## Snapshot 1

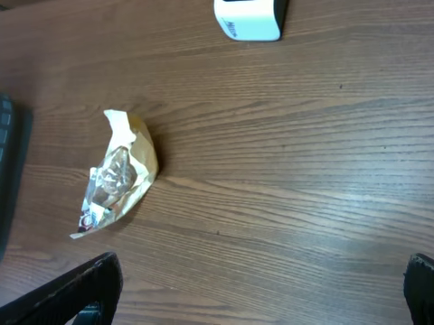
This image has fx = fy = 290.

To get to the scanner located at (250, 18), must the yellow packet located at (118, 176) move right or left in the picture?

right

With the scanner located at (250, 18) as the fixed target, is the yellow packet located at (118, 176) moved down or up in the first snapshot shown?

up

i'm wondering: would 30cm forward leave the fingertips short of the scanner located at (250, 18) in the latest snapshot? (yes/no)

Yes.

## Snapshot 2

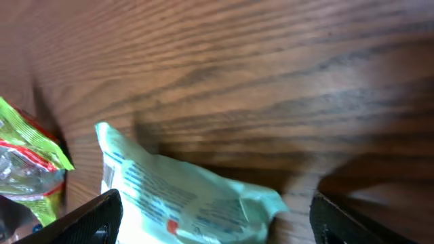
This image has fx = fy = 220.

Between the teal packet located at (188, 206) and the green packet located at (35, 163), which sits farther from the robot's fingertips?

green packet

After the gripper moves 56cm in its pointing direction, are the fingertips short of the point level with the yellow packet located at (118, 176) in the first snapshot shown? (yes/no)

No.

